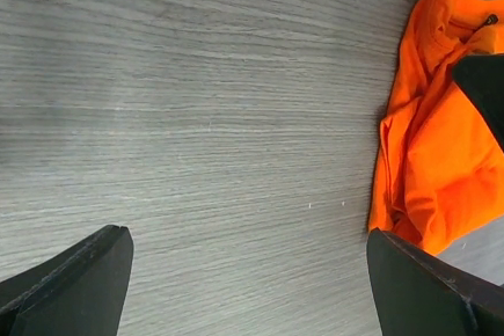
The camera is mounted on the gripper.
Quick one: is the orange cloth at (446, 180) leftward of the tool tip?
no

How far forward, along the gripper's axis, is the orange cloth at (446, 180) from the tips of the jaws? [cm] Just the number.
13.1

